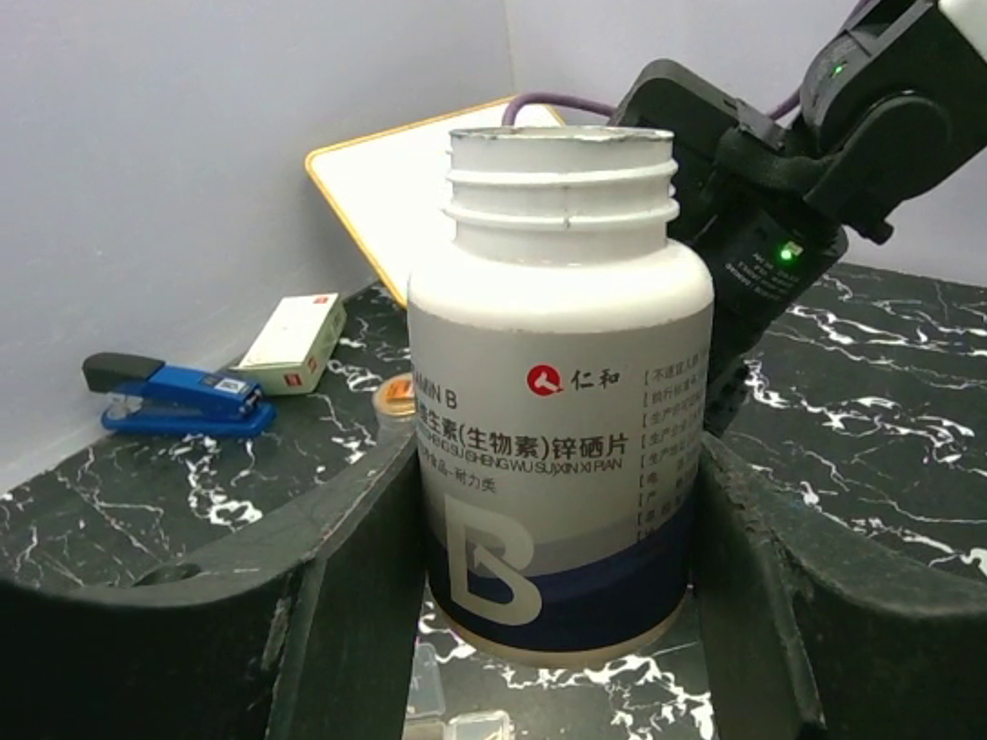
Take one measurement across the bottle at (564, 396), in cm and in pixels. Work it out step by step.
Actual size ~ 4.6 cm
Endpoints: (417, 396), (704, 396)
Apparent size = 704 - 417 = 287 px
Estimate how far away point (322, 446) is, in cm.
53.5
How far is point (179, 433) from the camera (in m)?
0.565
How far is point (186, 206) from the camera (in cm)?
62.3
